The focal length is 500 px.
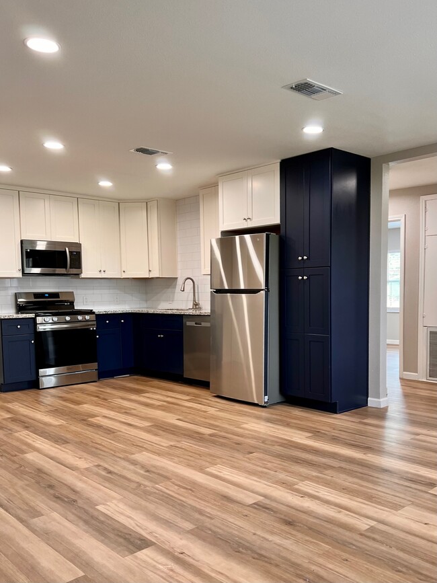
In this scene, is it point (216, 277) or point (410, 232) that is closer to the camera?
point (216, 277)

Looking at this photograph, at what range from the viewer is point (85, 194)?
6.45 meters

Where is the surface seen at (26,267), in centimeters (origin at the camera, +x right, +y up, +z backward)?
(-230, 29, -594)

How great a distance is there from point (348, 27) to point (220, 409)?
335 cm

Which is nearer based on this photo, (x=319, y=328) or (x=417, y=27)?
(x=417, y=27)

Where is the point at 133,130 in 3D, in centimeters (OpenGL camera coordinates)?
(-65, 123, -379)

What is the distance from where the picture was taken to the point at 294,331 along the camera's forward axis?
4.68m

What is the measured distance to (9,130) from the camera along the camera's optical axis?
373 centimetres

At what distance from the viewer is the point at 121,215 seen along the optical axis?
6840mm

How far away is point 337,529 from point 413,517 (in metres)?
0.41

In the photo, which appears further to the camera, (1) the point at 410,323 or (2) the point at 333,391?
(1) the point at 410,323

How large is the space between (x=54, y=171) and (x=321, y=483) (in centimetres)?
400

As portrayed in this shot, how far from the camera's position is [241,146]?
4.27m

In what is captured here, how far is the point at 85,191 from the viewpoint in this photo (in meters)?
6.26

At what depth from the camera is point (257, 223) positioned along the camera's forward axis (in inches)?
196

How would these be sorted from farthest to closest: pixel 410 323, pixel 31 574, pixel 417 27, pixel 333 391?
pixel 410 323, pixel 333 391, pixel 417 27, pixel 31 574

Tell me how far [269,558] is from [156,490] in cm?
91

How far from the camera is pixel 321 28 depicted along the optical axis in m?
2.34

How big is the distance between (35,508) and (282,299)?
2906 mm

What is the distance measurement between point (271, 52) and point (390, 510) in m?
2.41

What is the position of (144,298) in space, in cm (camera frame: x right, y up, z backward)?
(-110, -10, -740)

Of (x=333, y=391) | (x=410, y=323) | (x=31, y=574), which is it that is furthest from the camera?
(x=410, y=323)

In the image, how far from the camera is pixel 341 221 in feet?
14.7
